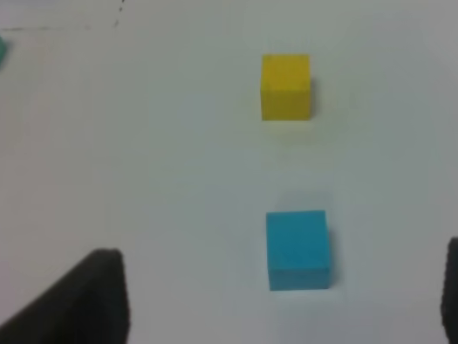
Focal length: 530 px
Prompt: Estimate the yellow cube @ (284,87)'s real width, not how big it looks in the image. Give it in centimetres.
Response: 4.0 cm

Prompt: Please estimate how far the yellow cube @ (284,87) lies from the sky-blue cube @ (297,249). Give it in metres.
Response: 0.140 m

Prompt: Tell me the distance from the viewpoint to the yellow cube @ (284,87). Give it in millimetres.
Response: 426 mm

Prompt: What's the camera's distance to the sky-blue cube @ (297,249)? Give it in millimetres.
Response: 341 mm

